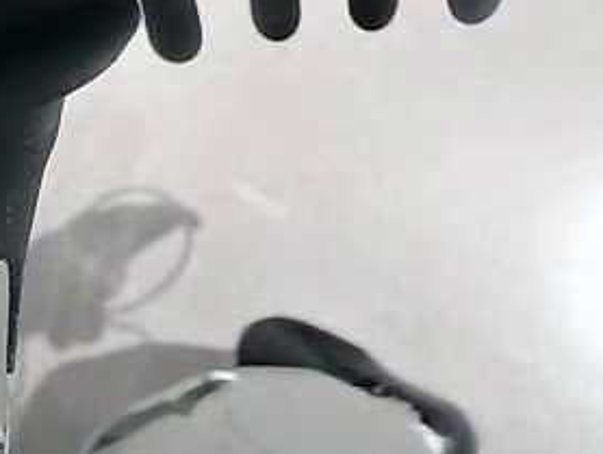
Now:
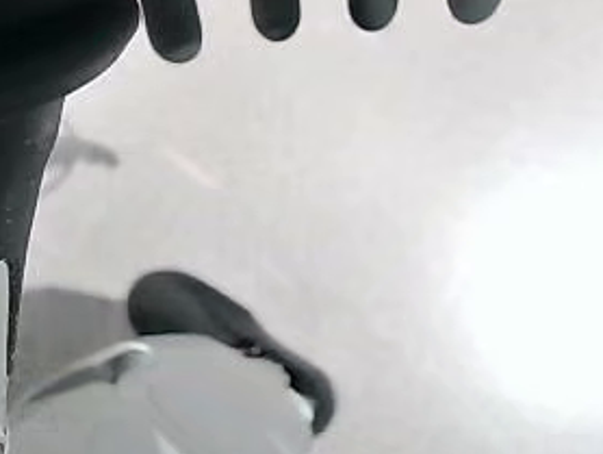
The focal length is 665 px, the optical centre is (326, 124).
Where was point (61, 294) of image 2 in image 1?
[165, 349]
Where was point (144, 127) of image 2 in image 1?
[225, 172]
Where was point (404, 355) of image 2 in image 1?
[543, 376]
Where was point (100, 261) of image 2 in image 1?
[204, 315]
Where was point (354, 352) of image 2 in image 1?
[486, 380]
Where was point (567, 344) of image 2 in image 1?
out of view
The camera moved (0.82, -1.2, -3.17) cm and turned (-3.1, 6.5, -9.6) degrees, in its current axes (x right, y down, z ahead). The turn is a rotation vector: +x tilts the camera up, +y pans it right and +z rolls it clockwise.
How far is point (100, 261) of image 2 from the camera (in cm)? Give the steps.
In image 1: (204, 315)
Lens distortion: small
With the camera's turn undone = (204, 315) rotated by (3.1, -6.5, 9.6) degrees = (98, 252)
Parallax in y = 252 − 261 = -9 px, too small to triangulate
Depth ≈ 57.9 cm
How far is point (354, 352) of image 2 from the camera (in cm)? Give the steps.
In image 1: (486, 380)
Lens distortion: small
With the camera's turn undone = (486, 380) rotated by (3.1, -6.5, 9.6) degrees = (366, 352)
Parallax in x = 366 − 354 = 12 px
Pixels from centre = 366 − 326 = 40 px
Depth = (focal length × move right − pixels from centre × move ahead) / parallax = (665 × 0.82 − 40 × (-3.17)) / 12 = (545.3 − (-126.8)) / 12 = 672.1 / 12 = 56.0 cm
